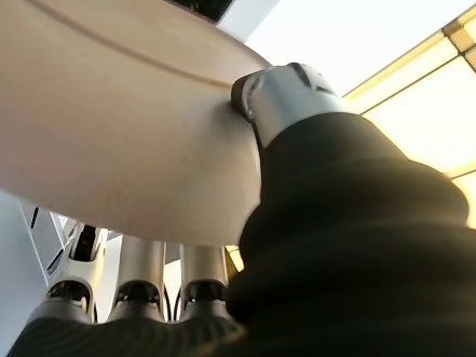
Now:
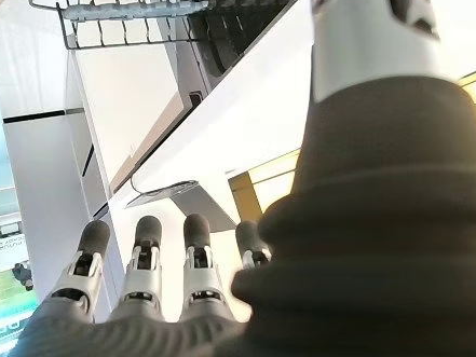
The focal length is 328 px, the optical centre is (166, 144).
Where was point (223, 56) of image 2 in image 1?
hidden
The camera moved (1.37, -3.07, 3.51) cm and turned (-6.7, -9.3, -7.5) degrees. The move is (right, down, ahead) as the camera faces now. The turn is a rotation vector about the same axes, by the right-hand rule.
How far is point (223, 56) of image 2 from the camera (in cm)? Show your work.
In image 1: hidden, so can't triangulate
Depth: about 56.3 cm
